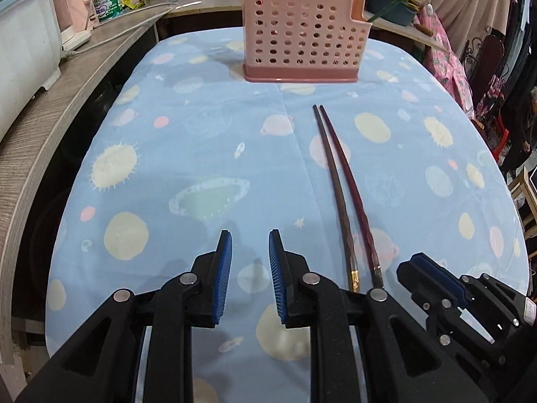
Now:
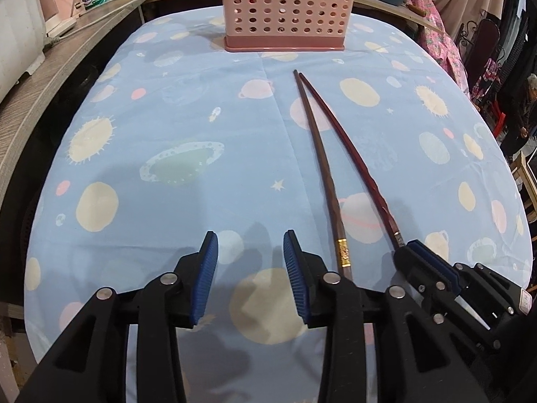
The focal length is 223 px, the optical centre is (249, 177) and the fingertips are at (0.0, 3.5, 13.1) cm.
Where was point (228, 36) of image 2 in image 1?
[248, 66]
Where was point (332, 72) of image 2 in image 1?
[347, 107]
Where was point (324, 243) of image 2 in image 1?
[338, 274]
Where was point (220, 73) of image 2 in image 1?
[242, 106]
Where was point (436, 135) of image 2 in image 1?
[440, 168]
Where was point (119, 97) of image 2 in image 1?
[141, 123]
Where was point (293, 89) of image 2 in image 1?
[312, 125]
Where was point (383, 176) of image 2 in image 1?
[391, 213]
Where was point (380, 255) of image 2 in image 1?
[386, 284]
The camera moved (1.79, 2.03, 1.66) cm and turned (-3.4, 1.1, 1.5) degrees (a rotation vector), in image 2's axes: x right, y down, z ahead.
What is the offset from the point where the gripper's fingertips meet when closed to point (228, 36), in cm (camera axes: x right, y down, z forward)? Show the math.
In image 1: (248, 66)
Lens distortion: too large to triangulate
Depth ≈ 26.0 cm
Right of the camera ≈ -2.8 cm
Down from the camera ≈ -19.2 cm
Offset = (right, down, depth) - fingertips = (-2.8, -19.2, 26.0) - (0.0, 3.5, 13.1) = (-2.8, -22.7, 12.9) cm
Is that point where the fingertips would close? no
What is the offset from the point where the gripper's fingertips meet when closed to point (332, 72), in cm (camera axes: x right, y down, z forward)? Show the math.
In image 1: (347, 107)
Lens distortion: too large to triangulate
Depth ≈ 24.7 cm
Right of the camera ≈ 10.5 cm
Down from the camera ≈ -13.3 cm
Offset = (right, down, depth) - fingertips = (10.5, -13.3, 24.7) - (0.0, 3.5, 13.1) = (10.5, -16.8, 11.6) cm
Is that point where the fingertips would close? no
